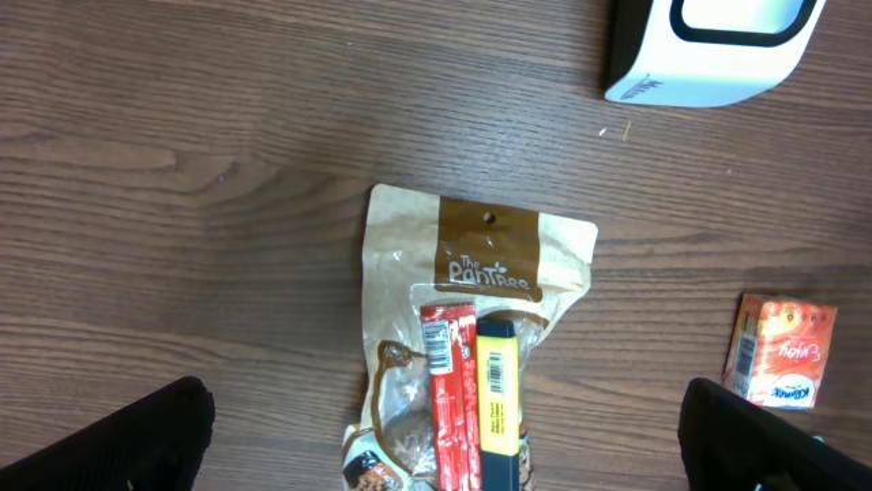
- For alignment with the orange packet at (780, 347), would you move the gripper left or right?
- Right.
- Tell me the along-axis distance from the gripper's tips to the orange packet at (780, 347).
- 16.6 cm.
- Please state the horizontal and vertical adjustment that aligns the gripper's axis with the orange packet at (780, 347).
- Right: 23.2 cm, then down: 11.9 cm.
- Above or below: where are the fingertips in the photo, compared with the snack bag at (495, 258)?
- Below.
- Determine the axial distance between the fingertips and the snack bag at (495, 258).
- 17.7 cm.
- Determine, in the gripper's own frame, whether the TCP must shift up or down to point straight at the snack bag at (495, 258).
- Down.
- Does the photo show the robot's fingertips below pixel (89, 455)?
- No.
